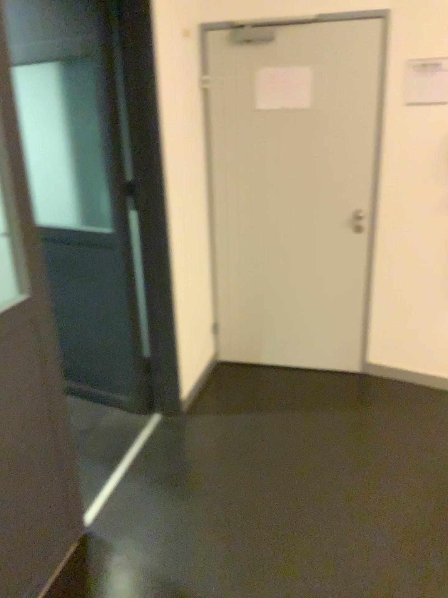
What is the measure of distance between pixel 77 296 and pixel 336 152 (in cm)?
163

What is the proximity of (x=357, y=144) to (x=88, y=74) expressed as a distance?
1.43m

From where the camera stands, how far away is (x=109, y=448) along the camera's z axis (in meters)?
2.55

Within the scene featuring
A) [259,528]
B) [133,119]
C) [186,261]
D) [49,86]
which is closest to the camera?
[259,528]

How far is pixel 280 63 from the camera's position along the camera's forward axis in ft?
8.91

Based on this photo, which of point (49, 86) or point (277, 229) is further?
point (277, 229)

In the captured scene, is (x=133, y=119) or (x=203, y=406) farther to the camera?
(x=203, y=406)

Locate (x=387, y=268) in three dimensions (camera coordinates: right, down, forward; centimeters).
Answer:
(95, -14, 292)

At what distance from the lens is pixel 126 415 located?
111 inches

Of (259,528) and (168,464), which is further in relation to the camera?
(168,464)

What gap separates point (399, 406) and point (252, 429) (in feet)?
2.75

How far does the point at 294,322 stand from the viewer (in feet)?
10.5

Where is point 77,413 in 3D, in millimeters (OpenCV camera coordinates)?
(-823, 682, 2859)

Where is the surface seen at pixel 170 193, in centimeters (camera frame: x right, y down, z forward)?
(-29, -53, 275)

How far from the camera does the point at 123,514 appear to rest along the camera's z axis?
6.98 feet

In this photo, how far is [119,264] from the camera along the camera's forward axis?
2531mm

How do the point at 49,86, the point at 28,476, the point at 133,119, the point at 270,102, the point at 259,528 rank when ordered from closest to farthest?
the point at 28,476 < the point at 259,528 < the point at 133,119 < the point at 49,86 < the point at 270,102

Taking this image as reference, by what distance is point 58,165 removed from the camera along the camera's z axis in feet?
9.26

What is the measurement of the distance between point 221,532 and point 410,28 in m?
2.48

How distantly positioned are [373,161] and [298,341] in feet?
3.86

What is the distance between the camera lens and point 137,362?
2709 millimetres

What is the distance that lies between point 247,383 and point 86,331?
103 centimetres

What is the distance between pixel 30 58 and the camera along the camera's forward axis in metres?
2.39
